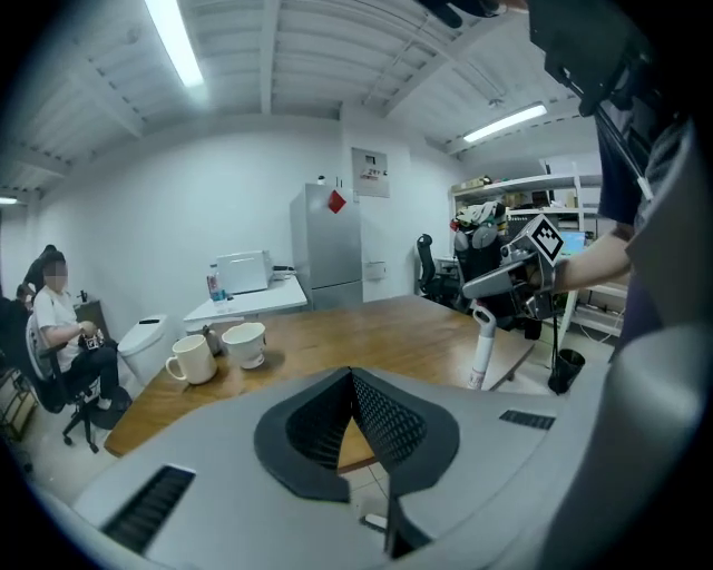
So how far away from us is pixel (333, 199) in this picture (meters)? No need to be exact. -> approx. 1.33 meters
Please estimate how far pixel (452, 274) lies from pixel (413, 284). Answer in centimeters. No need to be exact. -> approx. 58 centimeters
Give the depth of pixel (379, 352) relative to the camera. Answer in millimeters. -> approx. 417 millimeters
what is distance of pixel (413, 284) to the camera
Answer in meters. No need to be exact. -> approx. 2.37 meters
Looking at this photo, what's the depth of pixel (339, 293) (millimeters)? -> approx. 1496 millimeters
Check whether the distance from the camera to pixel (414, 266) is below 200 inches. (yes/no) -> yes
